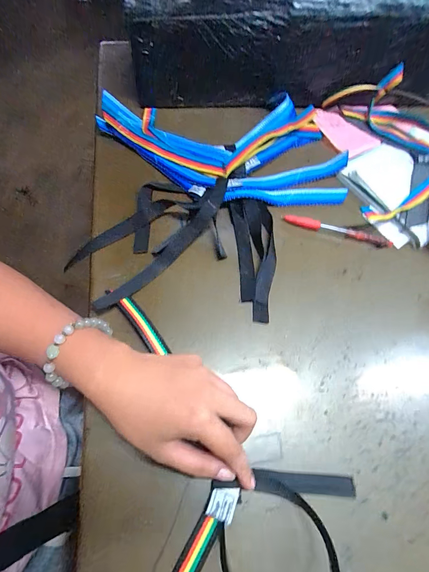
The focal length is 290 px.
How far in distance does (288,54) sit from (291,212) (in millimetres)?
224

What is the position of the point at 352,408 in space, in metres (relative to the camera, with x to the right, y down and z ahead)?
(0.129, 0.115, 0.277)

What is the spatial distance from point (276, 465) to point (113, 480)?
0.450 feet

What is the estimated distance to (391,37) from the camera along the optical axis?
39.7 cm

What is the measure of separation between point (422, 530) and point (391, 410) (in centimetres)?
8.9

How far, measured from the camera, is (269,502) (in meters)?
0.241

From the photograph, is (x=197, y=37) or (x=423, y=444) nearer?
(x=423, y=444)

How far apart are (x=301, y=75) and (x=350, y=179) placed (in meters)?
0.180

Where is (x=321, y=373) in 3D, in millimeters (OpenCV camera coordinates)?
(105, 86, 289)

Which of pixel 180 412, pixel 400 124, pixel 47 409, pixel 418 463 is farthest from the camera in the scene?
pixel 400 124

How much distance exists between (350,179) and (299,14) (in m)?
0.210

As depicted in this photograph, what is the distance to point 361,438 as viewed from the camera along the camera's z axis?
266 mm

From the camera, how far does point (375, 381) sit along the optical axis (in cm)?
28.8

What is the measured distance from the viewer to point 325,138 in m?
0.448

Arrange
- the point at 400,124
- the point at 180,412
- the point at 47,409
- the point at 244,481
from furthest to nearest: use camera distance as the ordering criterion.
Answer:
1. the point at 400,124
2. the point at 47,409
3. the point at 244,481
4. the point at 180,412

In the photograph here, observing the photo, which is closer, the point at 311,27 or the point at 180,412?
the point at 180,412

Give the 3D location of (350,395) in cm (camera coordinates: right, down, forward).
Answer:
(12.9, 10.4, 28.1)

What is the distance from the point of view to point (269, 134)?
1.254 feet

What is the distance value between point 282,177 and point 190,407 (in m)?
0.321

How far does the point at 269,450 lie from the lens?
256 mm

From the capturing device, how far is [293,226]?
14.29 inches

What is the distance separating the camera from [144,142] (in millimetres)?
406

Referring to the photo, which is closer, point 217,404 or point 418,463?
point 217,404
